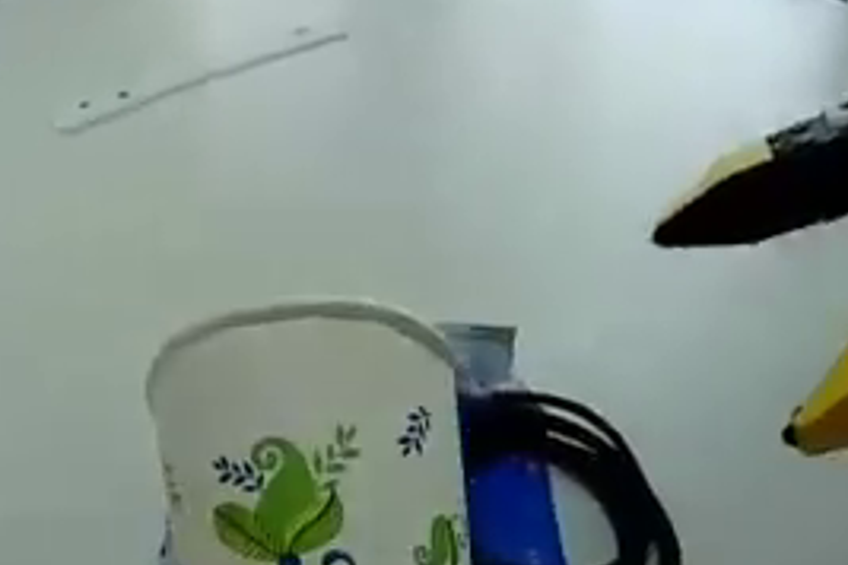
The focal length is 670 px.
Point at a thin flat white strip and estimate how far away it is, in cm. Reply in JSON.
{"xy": [198, 77], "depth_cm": 52.4}
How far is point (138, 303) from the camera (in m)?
0.327
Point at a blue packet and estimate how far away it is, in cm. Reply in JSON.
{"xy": [506, 547], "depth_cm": 21.1}
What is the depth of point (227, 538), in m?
0.106
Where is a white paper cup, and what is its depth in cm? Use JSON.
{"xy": [312, 534], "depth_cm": 10.3}
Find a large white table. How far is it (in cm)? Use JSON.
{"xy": [347, 166], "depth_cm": 41.6}
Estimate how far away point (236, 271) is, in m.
0.343
